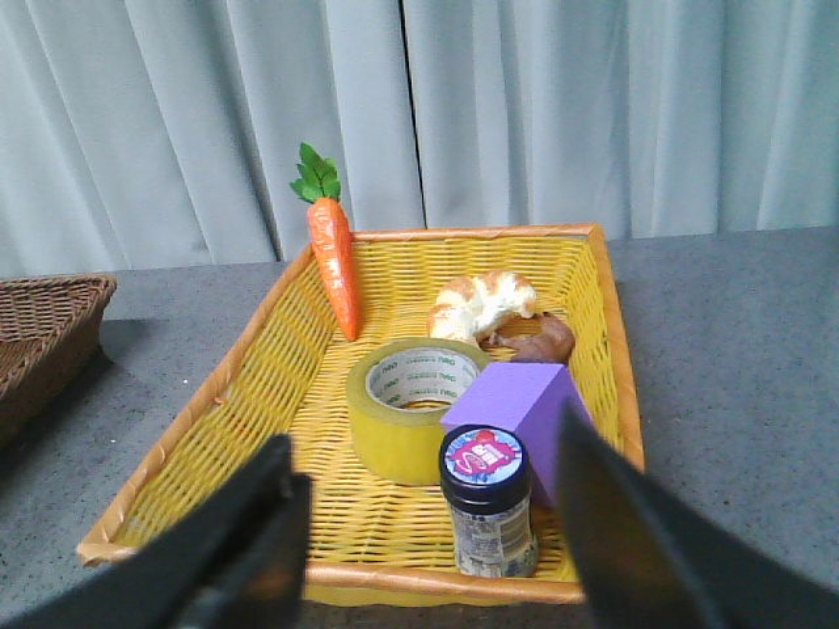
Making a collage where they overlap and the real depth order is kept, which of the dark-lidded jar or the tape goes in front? the dark-lidded jar
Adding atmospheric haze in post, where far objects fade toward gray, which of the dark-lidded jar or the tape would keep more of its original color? the dark-lidded jar
